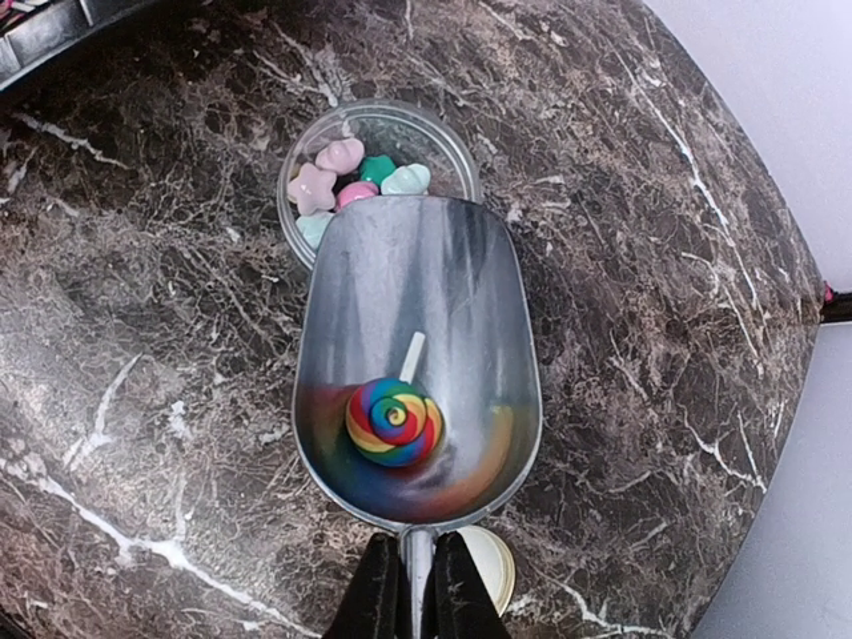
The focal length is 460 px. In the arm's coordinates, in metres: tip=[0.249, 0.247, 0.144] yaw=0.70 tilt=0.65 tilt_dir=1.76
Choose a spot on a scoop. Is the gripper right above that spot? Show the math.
Scoop: pixel (409, 265)
Spot straight below the gripper: (323, 453)
Gap right in the image: about 0.009 m
Gap up in the image: about 0.071 m
Image right, in the arm's axes = (cos(yaw), sin(yaw)) = (cos(0.70), sin(0.70)) = (0.765, 0.644)
Image up, in the arm's axes = (-sin(yaw), cos(yaw)) = (-0.644, 0.765)
Move = gap right * image right + gap up * image up = 0.009 * (0.765, 0.644) + 0.071 * (-0.644, 0.765) = (-0.039, 0.060) m
Target = tip + move = (0.249, 0.247) + (-0.039, 0.060) = (0.210, 0.307) m
Distance to move = sqrt((-0.039)^2 + 0.060^2) = 0.072 m
Lined up (within 0.02 m)? 0.072 >= 0.02, so no
